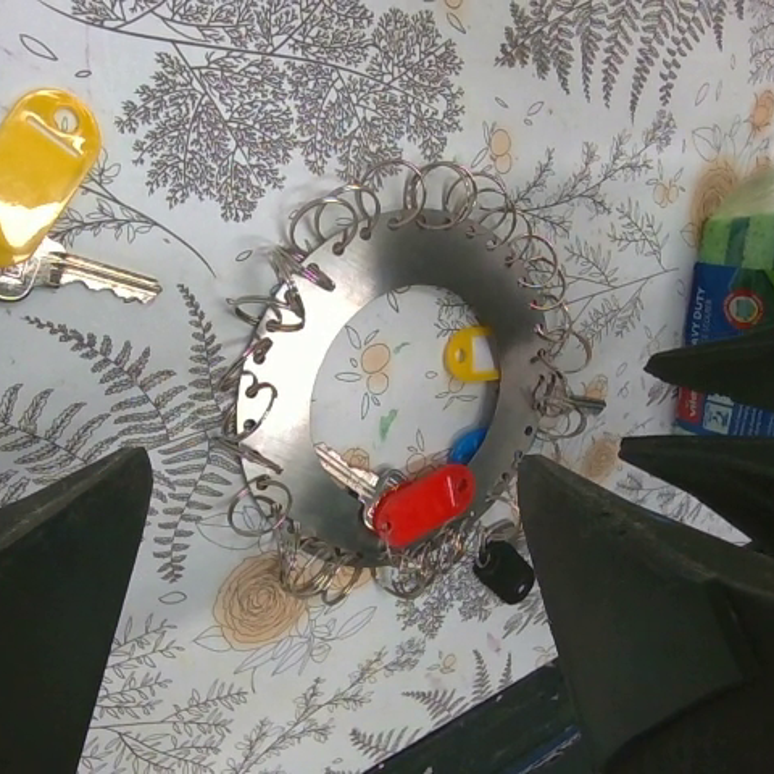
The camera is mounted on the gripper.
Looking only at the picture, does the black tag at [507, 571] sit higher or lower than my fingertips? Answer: lower
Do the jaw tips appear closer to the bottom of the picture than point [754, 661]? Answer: no
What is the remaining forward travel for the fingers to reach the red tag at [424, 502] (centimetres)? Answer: 4.7
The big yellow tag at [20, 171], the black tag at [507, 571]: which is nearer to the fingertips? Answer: big yellow tag
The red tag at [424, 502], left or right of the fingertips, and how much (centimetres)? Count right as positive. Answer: 3.6
